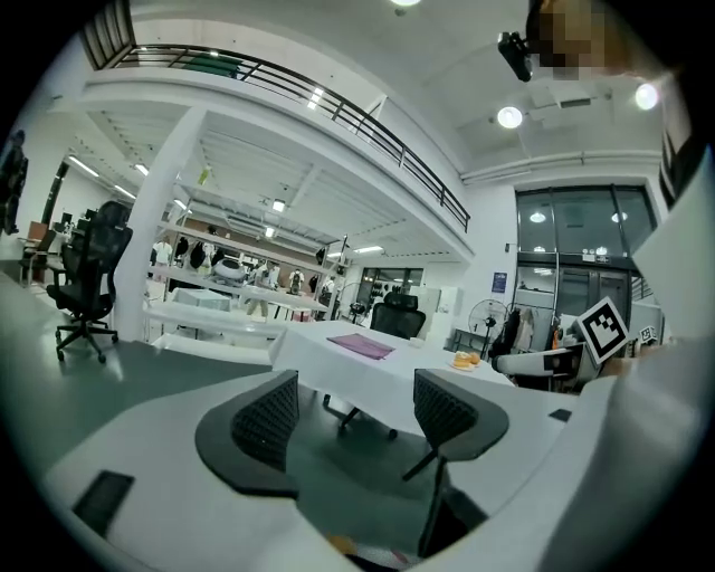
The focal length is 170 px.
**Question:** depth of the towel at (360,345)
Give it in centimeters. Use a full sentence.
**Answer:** The towel at (360,345) sits 85.2 centimeters from the camera.

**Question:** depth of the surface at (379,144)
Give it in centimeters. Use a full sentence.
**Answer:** The surface at (379,144) sits 229.9 centimeters from the camera.

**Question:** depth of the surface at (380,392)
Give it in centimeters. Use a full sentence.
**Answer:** The surface at (380,392) sits 57.4 centimeters from the camera.

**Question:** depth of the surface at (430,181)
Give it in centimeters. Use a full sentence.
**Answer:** The surface at (430,181) sits 303.4 centimeters from the camera.

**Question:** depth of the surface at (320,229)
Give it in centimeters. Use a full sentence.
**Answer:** The surface at (320,229) sits 186.9 centimeters from the camera.

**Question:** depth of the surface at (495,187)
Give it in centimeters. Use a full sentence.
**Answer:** The surface at (495,187) sits 358.9 centimeters from the camera.

